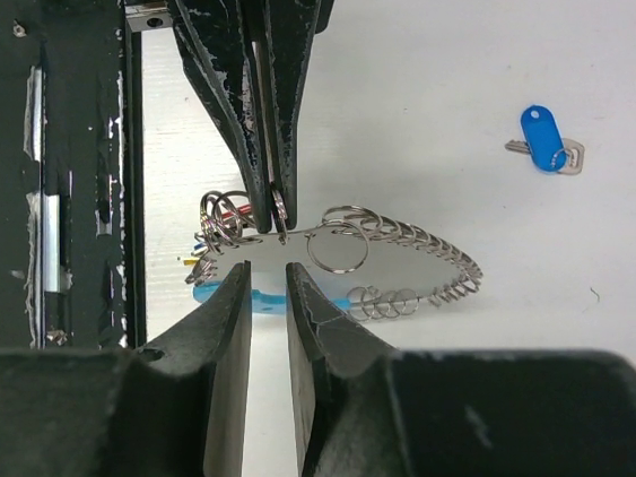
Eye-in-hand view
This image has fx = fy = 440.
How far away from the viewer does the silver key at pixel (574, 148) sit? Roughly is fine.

30 centimetres

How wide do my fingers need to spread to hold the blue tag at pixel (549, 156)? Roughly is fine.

2 centimetres

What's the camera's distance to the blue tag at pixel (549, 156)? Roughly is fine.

30 centimetres

